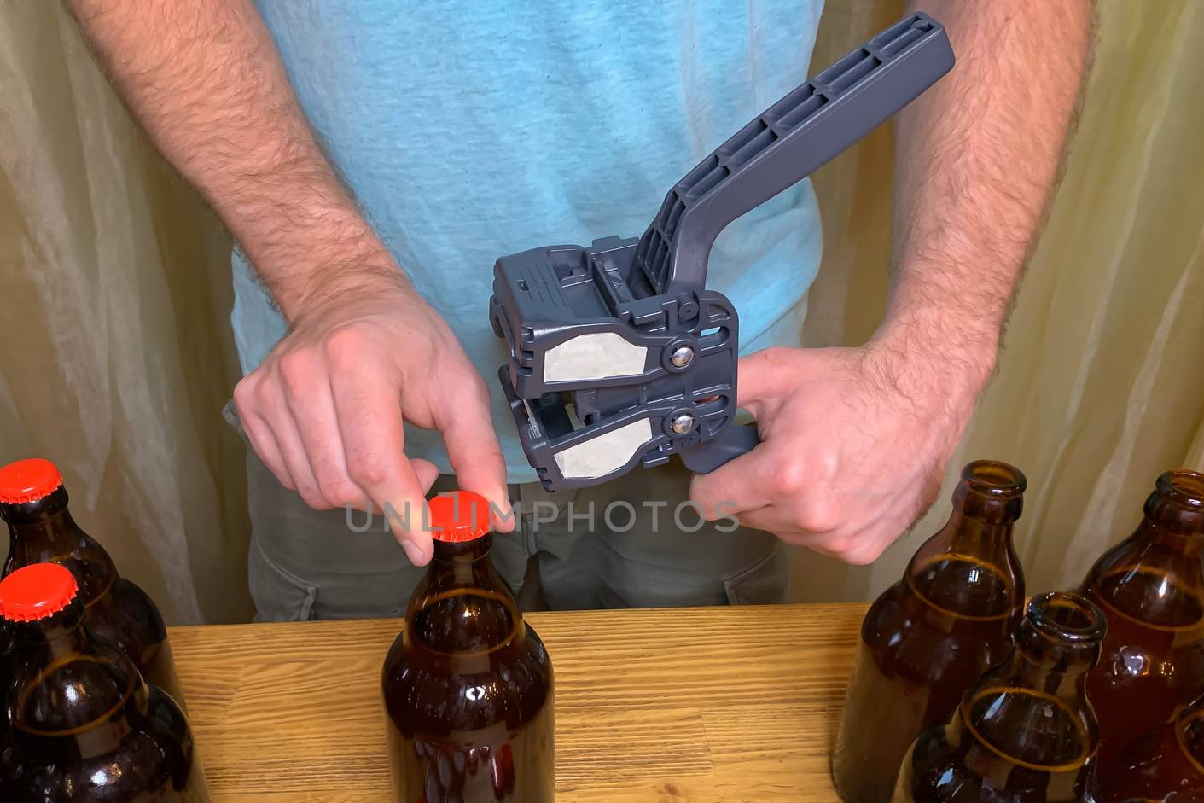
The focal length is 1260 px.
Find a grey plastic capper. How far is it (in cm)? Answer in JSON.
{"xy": [654, 297], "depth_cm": 58.8}
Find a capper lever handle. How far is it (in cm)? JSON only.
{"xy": [788, 148], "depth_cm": 58.9}
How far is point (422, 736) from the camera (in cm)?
61.8
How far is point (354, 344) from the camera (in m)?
0.636
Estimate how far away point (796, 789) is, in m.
0.703
